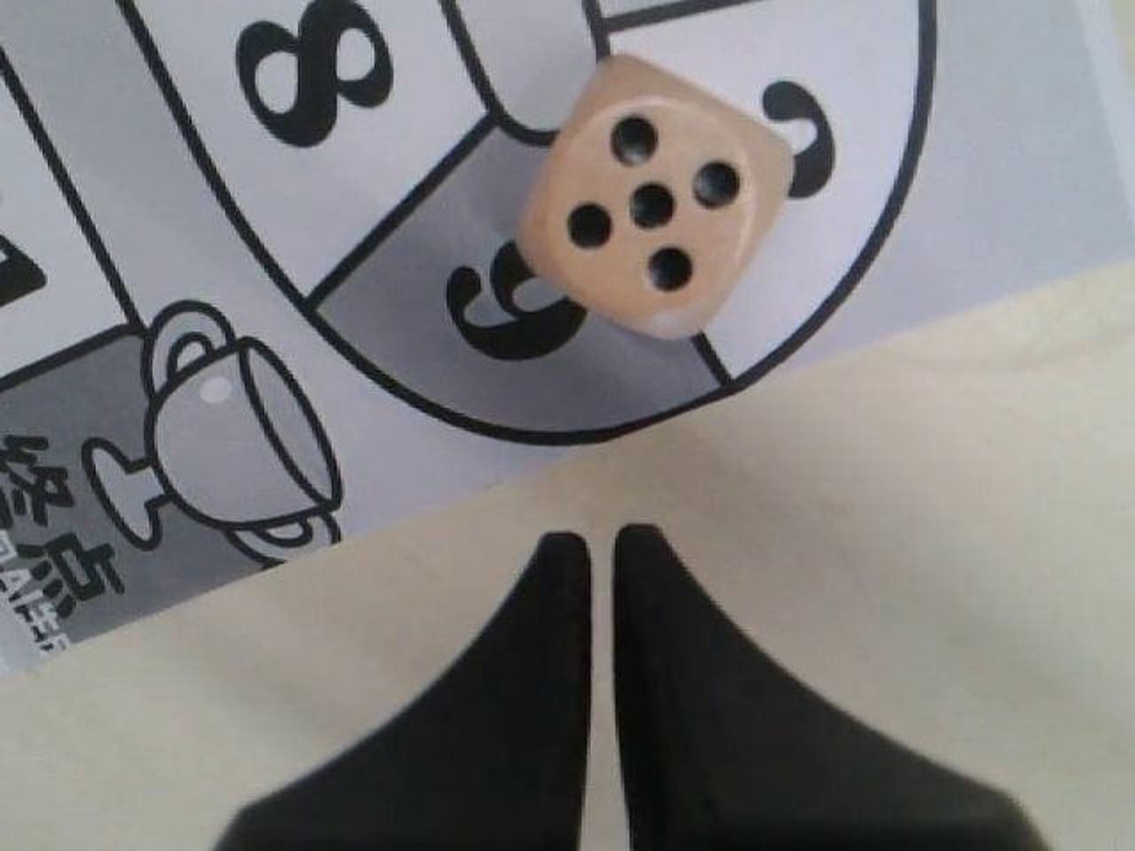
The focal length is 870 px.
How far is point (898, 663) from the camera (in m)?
0.155
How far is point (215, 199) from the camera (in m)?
0.140
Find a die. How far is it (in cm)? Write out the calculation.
Position in the image: (660, 190)
Endpoints: (591, 310), (713, 96)
Size in pixels = √((713 − 591)² + (310 − 96)²) = 246 px
Real size ≈ 3.0 cm
Depth = focal length × real size ÷ size in pixels = 870 × 3.0 ÷ 246 = 10.6 cm
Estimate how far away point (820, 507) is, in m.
0.148
